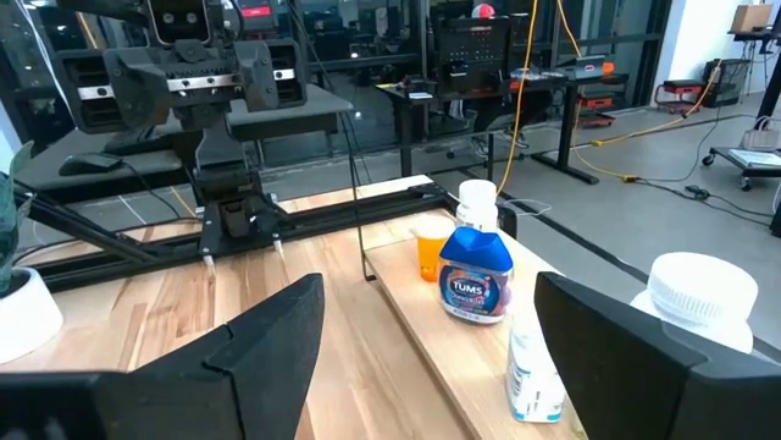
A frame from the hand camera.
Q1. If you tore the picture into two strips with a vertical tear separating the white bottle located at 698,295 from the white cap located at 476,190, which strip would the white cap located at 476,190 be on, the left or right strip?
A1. left

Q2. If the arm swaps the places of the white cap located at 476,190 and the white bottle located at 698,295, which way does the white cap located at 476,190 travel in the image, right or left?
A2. right

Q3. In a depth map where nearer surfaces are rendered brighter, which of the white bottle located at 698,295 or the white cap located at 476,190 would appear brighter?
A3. the white bottle

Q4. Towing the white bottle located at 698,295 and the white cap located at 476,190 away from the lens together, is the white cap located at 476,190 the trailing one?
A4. no

